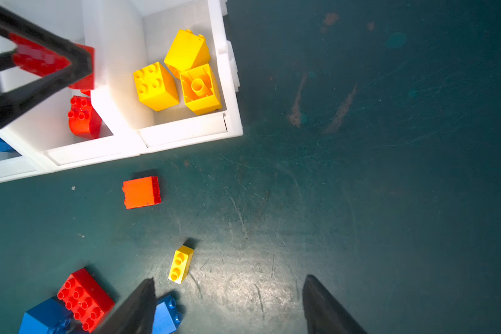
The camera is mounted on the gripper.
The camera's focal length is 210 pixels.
[request] Measured horizontally, which side edge of the photo is a longer distance from the red lego at (x=82, y=294): right or left?
[reply] Right
[request] Measuring sideways from the blue block at (x=47, y=320), which edge of the frame, left or right, could a ruler reach in the shortest distance?
[reply] Left
[request] For someone behind the camera facing the same way, is the blue block at (x=47, y=320) on their left-hand side?
[reply] Yes
